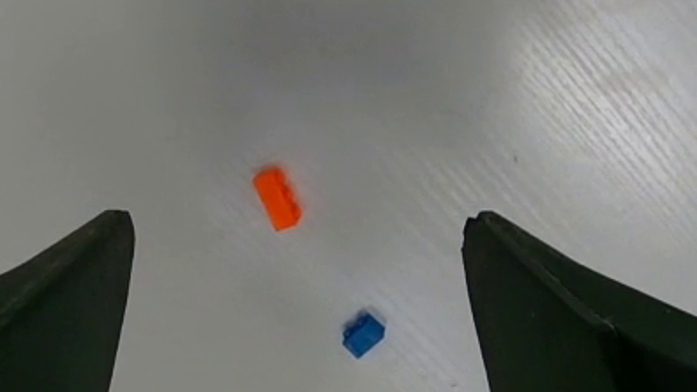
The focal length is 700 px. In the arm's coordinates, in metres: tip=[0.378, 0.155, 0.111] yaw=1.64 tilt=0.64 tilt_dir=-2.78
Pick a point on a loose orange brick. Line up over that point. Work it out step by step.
Loose orange brick: at (276, 197)
Where the gripper would land: (367, 102)
Gap right in the picture ≈ -0.036 m
Gap up in the picture ≈ -0.040 m
Picture right, in the arm's axes = (cos(yaw), sin(yaw)) = (cos(1.64), sin(1.64)) = (-0.069, 0.998)
Picture up, in the arm's axes = (-sin(yaw), cos(yaw)) = (-0.998, -0.069)
Move = gap right · picture right + gap up · picture up = -0.036 · (-0.069, 0.998) + (-0.040) · (-0.998, -0.069) = (0.042, -0.033) m
Goal = tip + move = (0.378, 0.155) + (0.042, -0.033) = (0.420, 0.122) m
Distance to move = √(0.042² + (-0.033)²) = 0.053 m
Lined up before moving (within 0.02 m)? 0.053 ≥ 0.02, so no
